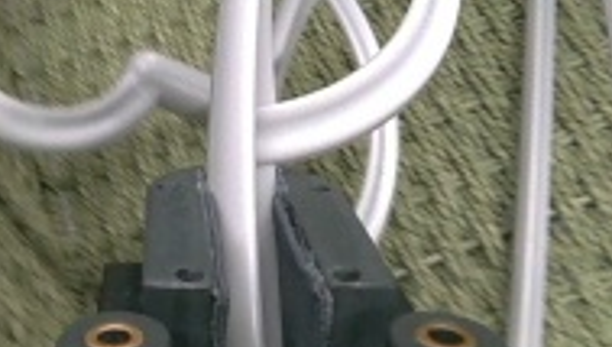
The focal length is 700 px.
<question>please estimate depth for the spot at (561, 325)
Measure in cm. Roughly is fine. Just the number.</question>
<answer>22</answer>
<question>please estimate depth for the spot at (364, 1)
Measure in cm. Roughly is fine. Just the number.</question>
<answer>28</answer>
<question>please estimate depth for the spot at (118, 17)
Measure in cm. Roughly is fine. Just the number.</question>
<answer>27</answer>
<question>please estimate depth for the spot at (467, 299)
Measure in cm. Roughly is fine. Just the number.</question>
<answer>23</answer>
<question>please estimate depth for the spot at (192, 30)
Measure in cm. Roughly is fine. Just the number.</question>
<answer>27</answer>
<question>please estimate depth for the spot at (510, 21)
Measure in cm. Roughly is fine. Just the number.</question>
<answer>27</answer>
